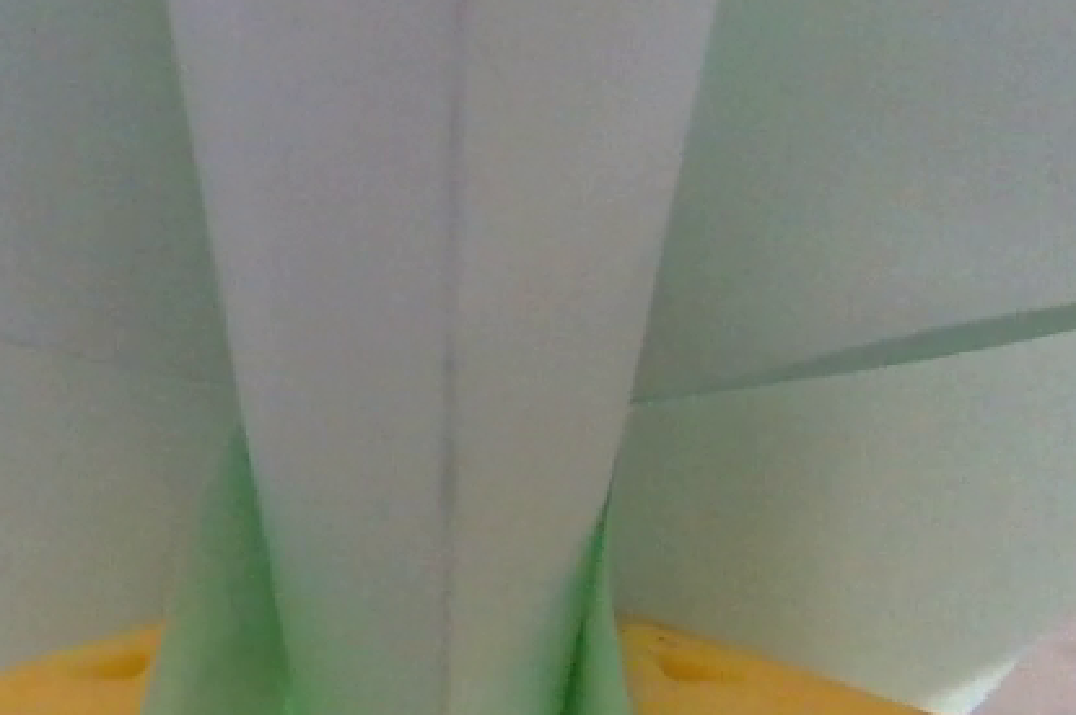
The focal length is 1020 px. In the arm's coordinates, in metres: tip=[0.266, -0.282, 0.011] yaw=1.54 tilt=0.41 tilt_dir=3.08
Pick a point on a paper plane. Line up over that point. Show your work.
Paper plane: at (439, 187)
Where the gripper would land: (400, 605)
Gap right in the image ≈ 0.003 m
Gap up in the image ≈ 0.039 m
Image right, in the arm's axes = (cos(yaw), sin(yaw)) = (cos(1.54), sin(1.54)) = (0.031, 1.000)
Image up, in the arm's axes = (-sin(yaw), cos(yaw)) = (-1.000, 0.031)
Move = gap right * image right + gap up * image up = 0.003 * (0.031, 1.000) + 0.039 * (-1.000, 0.031) = (-0.039, 0.004) m
New position = tip + move = (0.266, -0.282) + (-0.039, 0.004) = (0.227, -0.278) m
Distance to move = sqrt((-0.039)^2 + 0.004^2) = 0.039 m
Already lined up (within 0.02 m)? 0.039 >= 0.02, so no
